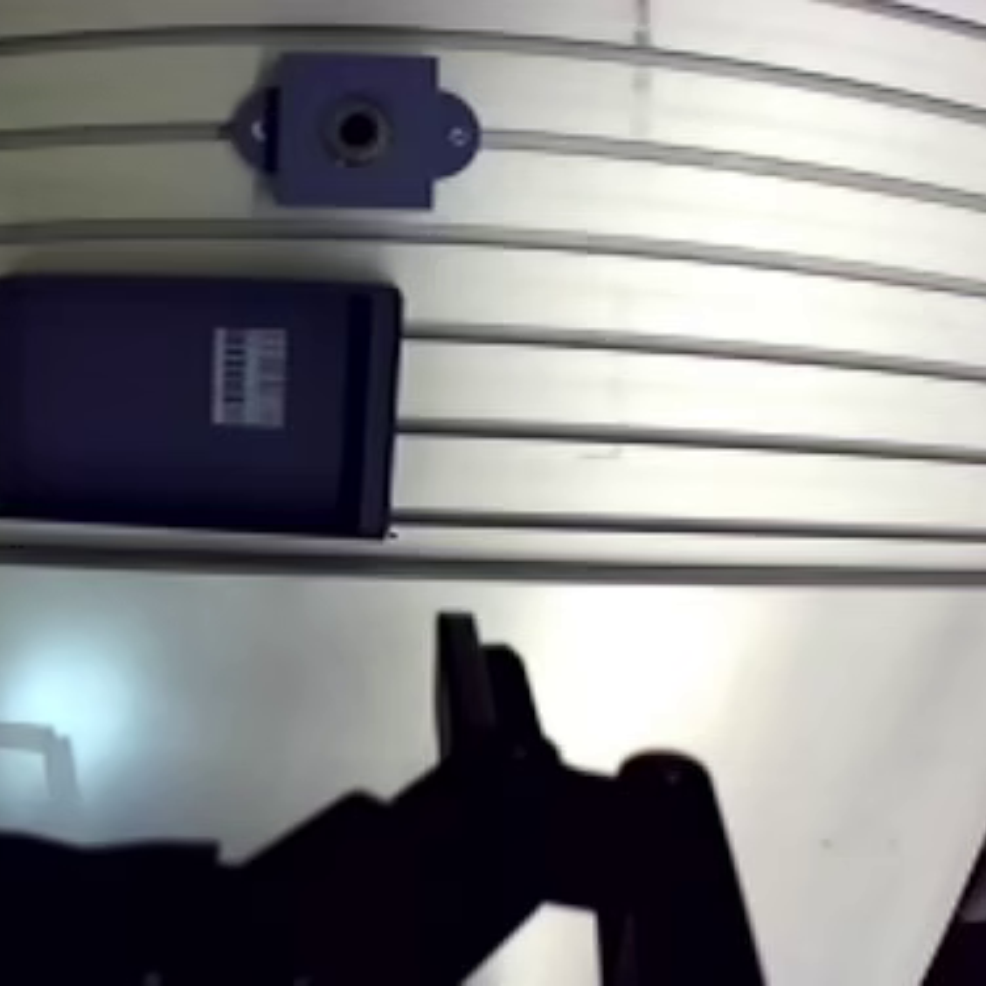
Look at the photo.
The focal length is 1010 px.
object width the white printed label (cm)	3.6
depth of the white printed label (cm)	50.0
